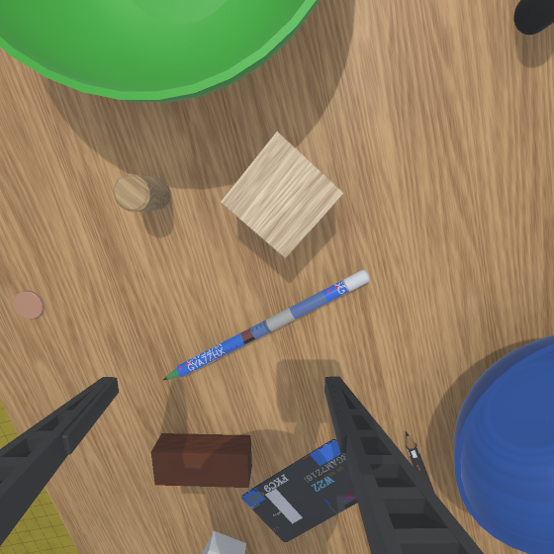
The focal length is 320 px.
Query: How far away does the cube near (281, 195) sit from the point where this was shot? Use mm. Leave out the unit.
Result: 149
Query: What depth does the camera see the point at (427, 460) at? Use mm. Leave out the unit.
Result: 225
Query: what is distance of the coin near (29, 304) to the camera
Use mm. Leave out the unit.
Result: 209
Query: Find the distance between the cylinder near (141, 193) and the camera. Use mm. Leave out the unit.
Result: 160
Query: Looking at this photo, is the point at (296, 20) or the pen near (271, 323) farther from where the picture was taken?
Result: pen near (271, 323)
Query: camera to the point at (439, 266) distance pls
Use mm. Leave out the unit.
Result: 193
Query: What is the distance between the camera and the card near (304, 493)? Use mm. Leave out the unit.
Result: 235
